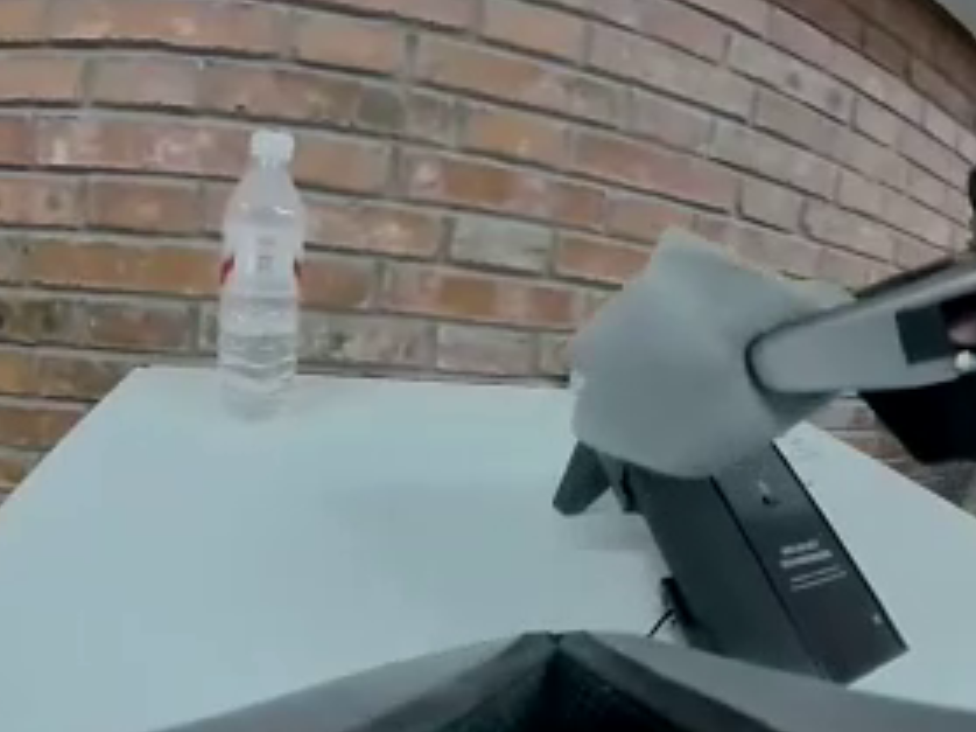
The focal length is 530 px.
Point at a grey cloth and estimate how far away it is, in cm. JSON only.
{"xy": [666, 390], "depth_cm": 22.4}
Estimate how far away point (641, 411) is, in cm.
23.1
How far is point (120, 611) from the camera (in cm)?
19.6
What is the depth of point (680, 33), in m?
0.55
